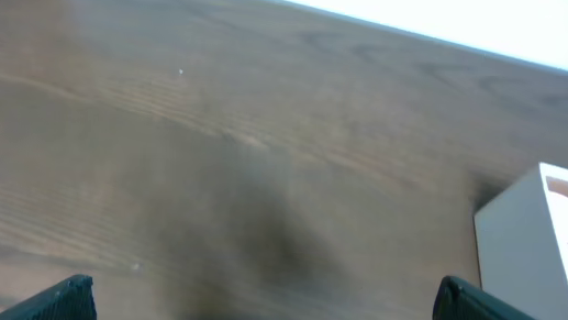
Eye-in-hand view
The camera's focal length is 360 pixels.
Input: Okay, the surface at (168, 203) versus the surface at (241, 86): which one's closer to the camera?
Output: The surface at (168, 203)
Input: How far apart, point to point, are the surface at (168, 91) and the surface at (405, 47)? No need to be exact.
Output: 0.39 meters
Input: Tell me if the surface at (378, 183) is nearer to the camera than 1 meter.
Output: Yes
